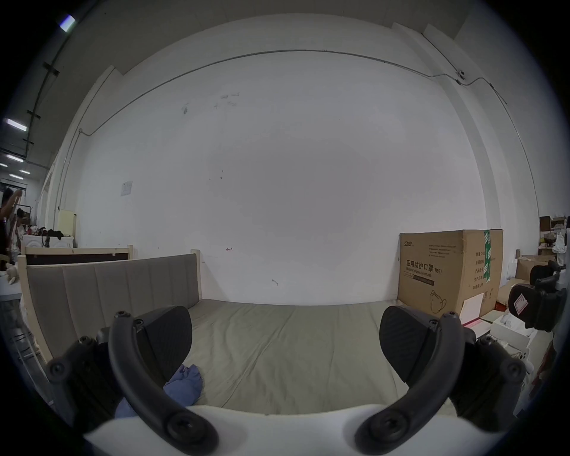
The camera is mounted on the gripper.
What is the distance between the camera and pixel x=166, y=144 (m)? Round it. 1.29 m
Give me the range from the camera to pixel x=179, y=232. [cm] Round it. 121 cm
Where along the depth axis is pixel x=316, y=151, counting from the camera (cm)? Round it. 117 cm
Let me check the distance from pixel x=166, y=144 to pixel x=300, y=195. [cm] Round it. 145 cm
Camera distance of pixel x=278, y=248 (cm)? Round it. 114 cm
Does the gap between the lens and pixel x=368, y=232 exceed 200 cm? nope
